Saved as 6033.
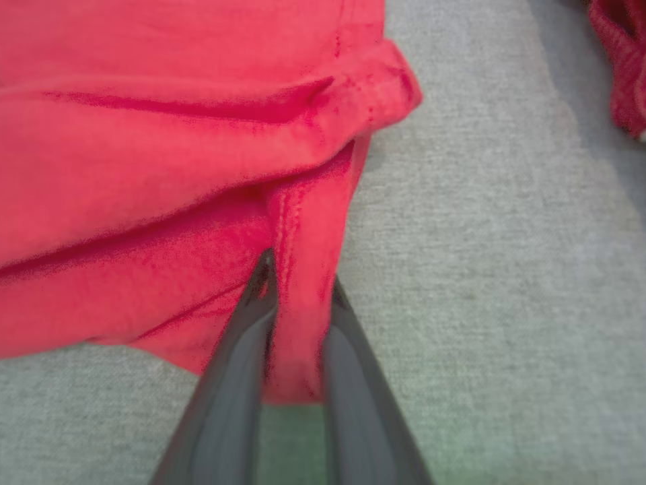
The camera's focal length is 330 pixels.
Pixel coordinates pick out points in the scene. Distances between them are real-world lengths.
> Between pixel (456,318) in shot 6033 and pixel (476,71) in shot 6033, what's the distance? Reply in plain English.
Pixel (476,71) in shot 6033 lies at a distance from pixel (456,318) in shot 6033 of about 9.4 centimeters.
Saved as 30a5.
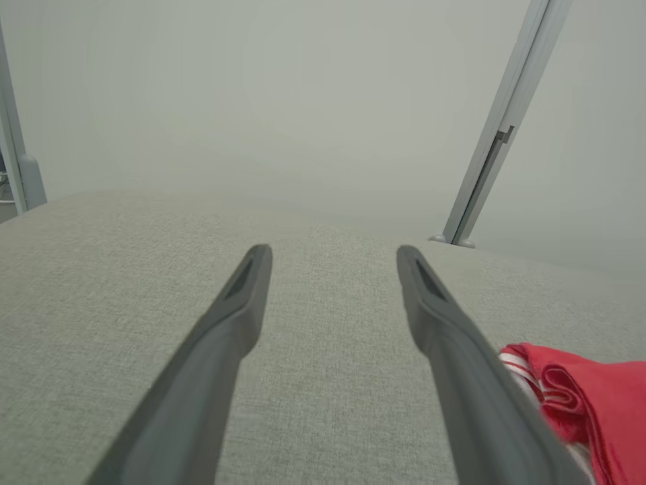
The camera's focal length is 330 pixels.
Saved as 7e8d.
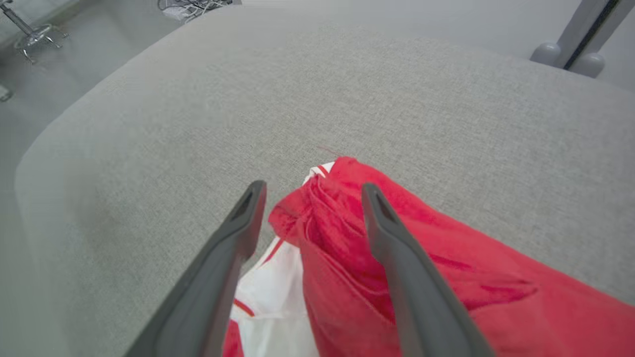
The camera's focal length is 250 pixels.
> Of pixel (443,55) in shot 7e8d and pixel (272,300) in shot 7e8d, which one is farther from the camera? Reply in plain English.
Comparing pixel (443,55) in shot 7e8d and pixel (272,300) in shot 7e8d, the more distant object is pixel (443,55) in shot 7e8d.
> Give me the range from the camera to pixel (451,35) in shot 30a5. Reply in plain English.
The estimated depth of pixel (451,35) in shot 30a5 from the camera is 56.1 centimeters.
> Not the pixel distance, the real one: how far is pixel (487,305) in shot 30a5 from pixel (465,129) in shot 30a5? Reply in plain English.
The distance of pixel (487,305) in shot 30a5 from pixel (465,129) in shot 30a5 is about 44.8 centimeters.
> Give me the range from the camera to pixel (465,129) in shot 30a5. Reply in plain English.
Pixel (465,129) in shot 30a5 has a depth from the camera of 63.7 centimeters.
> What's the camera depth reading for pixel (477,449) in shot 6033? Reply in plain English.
The scene depth at pixel (477,449) in shot 6033 is 8.6 centimeters.
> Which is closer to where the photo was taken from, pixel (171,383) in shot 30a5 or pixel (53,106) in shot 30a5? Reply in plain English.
From the camera's viewpoint, the closer of pixel (171,383) in shot 30a5 and pixel (53,106) in shot 30a5 is pixel (171,383) in shot 30a5.
